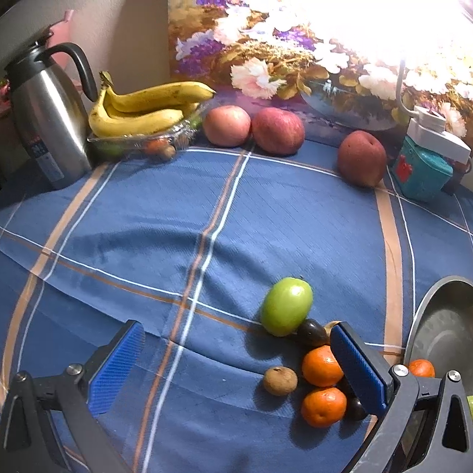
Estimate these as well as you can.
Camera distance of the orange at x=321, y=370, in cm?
about 14.7 centimeters
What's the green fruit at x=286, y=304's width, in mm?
about 37 millimeters
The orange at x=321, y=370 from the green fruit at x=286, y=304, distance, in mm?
about 60 millimeters
